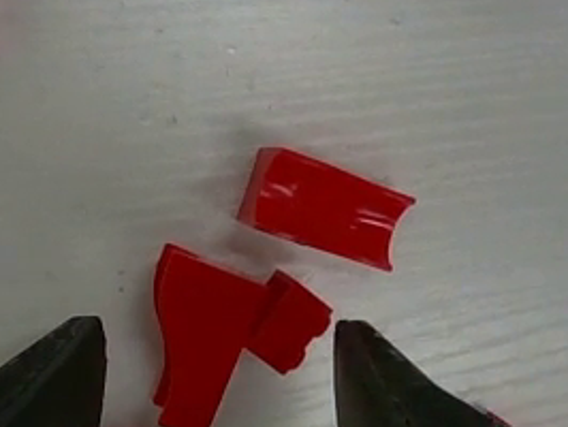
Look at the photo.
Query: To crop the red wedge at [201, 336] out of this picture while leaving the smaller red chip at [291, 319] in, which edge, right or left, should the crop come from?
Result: Left
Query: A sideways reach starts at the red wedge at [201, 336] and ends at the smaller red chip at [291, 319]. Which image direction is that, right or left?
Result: Right
